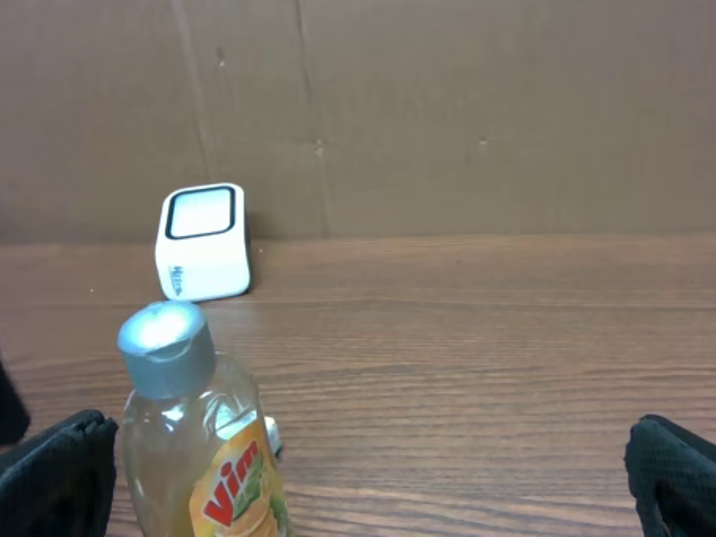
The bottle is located 12.6 centimeters from the end effector's fingertips.
